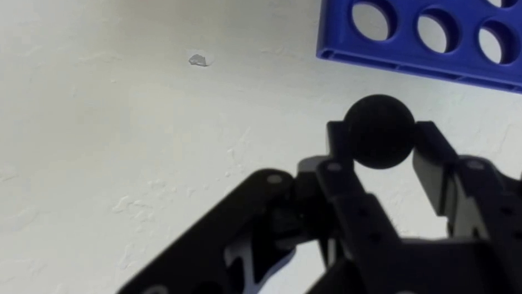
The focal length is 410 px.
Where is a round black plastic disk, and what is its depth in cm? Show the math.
Location: (379, 132)
Opposite edges: (374, 94), (388, 168)
Size in the image = sqrt((388 - 374)^2 + (168 - 94)^2) = 75 px
True size ≈ 3.1 cm
Distance from the camera = focal length * true size / size in the image = 410 * 3.1 / 75 = 16.9 cm
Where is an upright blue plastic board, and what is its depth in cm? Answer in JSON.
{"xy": [470, 8], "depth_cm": 20.5}
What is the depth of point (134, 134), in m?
0.273
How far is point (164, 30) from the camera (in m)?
0.288
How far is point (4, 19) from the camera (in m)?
0.263
